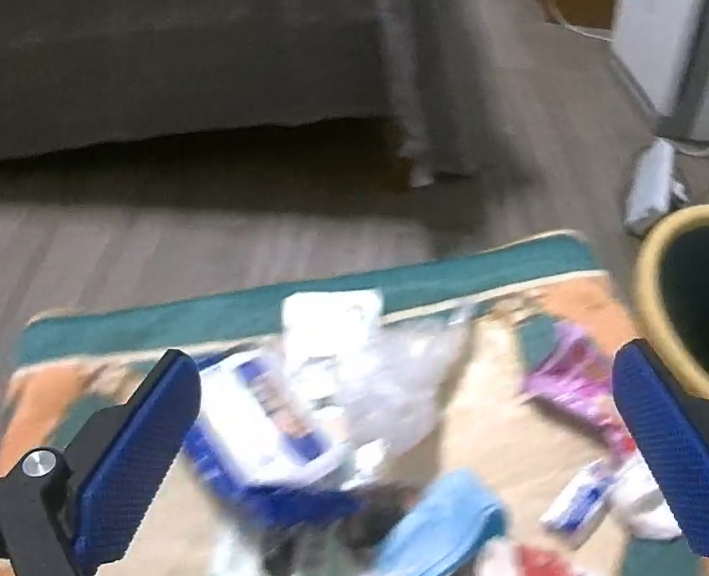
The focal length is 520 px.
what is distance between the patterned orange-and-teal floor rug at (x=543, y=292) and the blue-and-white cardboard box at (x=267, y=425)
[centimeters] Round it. About 24 centimetres.
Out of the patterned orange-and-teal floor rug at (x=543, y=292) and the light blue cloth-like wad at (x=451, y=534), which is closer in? The light blue cloth-like wad.
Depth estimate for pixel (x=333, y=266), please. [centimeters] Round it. About 76 centimetres.
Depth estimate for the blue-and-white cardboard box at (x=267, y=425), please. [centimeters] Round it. About 29 centimetres.
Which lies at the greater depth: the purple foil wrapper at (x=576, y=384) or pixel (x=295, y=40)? Pixel (x=295, y=40).
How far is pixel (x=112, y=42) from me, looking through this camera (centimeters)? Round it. About 68 centimetres.
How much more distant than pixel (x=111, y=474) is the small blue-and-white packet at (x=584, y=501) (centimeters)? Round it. About 21 centimetres.
